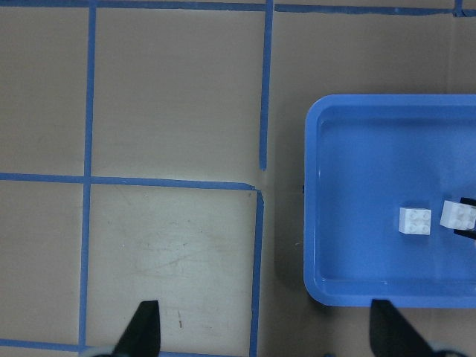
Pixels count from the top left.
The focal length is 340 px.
- Right or left: which way to slide the gripper toward the white block at pixel (415,219)?
- right
- How far does the hand need to go straight ahead to be even with the white block at pixel (415,219)?
- 27.6 cm
